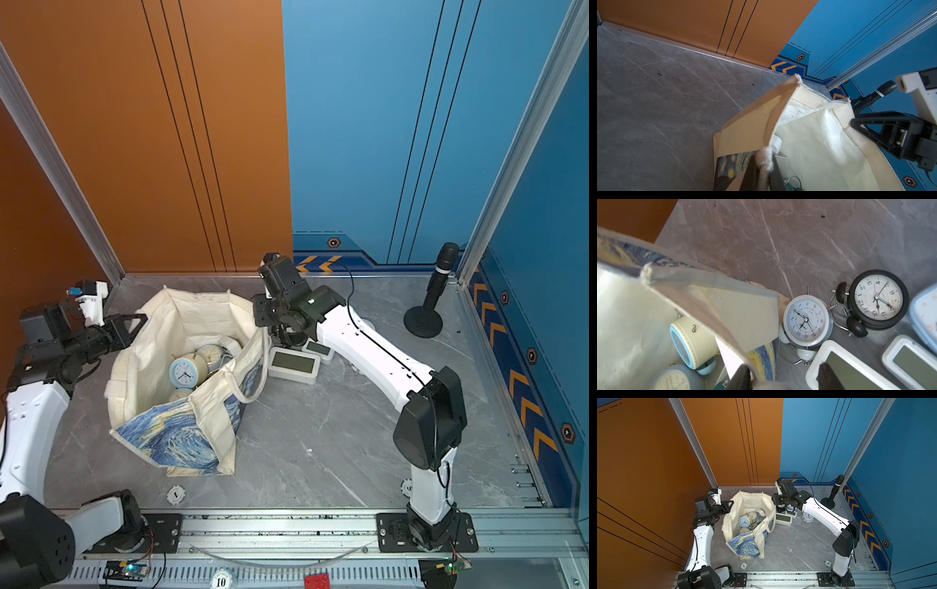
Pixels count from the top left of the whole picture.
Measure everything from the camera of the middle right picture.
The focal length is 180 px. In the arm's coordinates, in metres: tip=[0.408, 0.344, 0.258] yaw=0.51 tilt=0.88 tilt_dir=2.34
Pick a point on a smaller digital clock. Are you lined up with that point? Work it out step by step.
Smaller digital clock: at (922, 375)
Going straight down, the gripper lands at: (786, 374)
Offset right in the image ≈ 0.129 m
Offset up in the image ≈ -0.018 m
Image right, in the arm's axes = (cos(yaw), sin(yaw)) = (cos(0.51), sin(0.51)) = (0.873, 0.488)
Image up, in the arm's axes = (-sin(yaw), cos(yaw)) = (-0.488, 0.873)
Move = offset right × image right + offset up × image up = 0.129 × (0.873, 0.488) + (-0.018) × (-0.488, 0.873) = (0.121, 0.047) m
Goal = tip + move = (0.408, 0.344) + (0.121, 0.047) = (0.529, 0.391) m
Length of the move = √(0.121² + 0.047²) = 0.130 m
Lined up (within 0.02 m)? 0.130 ≥ 0.02, so no
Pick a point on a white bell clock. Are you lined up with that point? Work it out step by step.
White bell clock: at (807, 319)
Going straight down, the gripper lands at: (786, 374)
Offset right in the image ≈ -0.024 m (measured parallel to the ground, though from here the point appears right of the landing spot)
Offset up in the image ≈ 0.052 m
Image right, in the arm's axes = (cos(yaw), sin(yaw)) = (cos(0.51), sin(0.51)) = (0.873, 0.488)
Image up, in the arm's axes = (-sin(yaw), cos(yaw)) = (-0.488, 0.873)
Move = offset right × image right + offset up × image up = -0.024 × (0.873, 0.488) + 0.052 × (-0.488, 0.873) = (-0.046, 0.034) m
Goal = tip + move = (0.408, 0.344) + (-0.046, 0.034) = (0.362, 0.378) m
Length of the move = √((-0.046)² + 0.034²) = 0.057 m
Lined up (within 0.02 m)? 0.057 ≥ 0.02, so no
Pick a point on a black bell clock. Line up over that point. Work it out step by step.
Black bell clock: at (877, 299)
Going straight down, the gripper lands at: (786, 374)
Offset right in the image ≈ 0.088 m
Offset up in the image ≈ 0.079 m
Image right, in the arm's axes = (cos(yaw), sin(yaw)) = (cos(0.51), sin(0.51)) = (0.873, 0.488)
Image up, in the arm's axes = (-sin(yaw), cos(yaw)) = (-0.488, 0.873)
Move = offset right × image right + offset up × image up = 0.088 × (0.873, 0.488) + 0.079 × (-0.488, 0.873) = (0.038, 0.112) m
Goal = tip + move = (0.408, 0.344) + (0.038, 0.112) = (0.446, 0.456) m
Length of the move = √(0.038² + 0.112²) = 0.118 m
Lined up before the move (within 0.02 m)? 0.118 ≥ 0.02, so no
